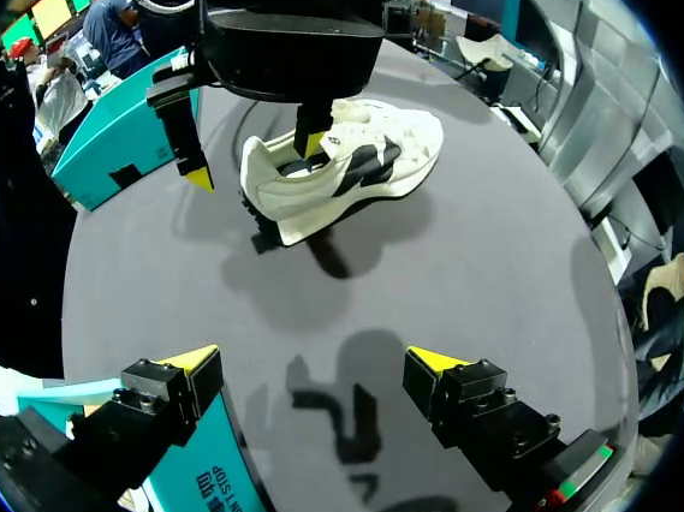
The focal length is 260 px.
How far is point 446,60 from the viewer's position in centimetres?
205.3

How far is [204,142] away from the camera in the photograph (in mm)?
390

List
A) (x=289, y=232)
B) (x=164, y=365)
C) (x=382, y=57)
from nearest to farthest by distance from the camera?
(x=164, y=365) → (x=289, y=232) → (x=382, y=57)

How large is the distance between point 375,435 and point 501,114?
44.17 inches

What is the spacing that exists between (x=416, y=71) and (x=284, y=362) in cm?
66.7

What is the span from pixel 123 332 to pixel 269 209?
27.4cm

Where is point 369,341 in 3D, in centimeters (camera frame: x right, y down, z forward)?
(2.8, 8.6, 24.4)

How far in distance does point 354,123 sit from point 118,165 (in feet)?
1.396

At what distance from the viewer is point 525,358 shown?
0.224 m

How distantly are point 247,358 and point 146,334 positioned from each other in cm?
15.1

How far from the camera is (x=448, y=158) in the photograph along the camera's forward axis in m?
0.351

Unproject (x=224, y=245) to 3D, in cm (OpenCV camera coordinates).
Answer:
(-14.7, -1.3, 29.5)

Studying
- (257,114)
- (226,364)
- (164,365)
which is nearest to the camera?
(164,365)

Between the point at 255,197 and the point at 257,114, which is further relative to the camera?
the point at 257,114

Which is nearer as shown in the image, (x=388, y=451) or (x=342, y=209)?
(x=388, y=451)

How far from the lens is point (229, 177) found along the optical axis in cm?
34.5

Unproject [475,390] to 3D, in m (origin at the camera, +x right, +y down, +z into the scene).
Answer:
(0.043, 0.042, 0.065)

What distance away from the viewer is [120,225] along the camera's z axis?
1.048 feet

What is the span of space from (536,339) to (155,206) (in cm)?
58.4

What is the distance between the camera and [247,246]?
0.293 meters

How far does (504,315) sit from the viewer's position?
0.815ft

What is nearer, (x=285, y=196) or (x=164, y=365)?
(x=164, y=365)

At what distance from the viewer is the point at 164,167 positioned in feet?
1.214
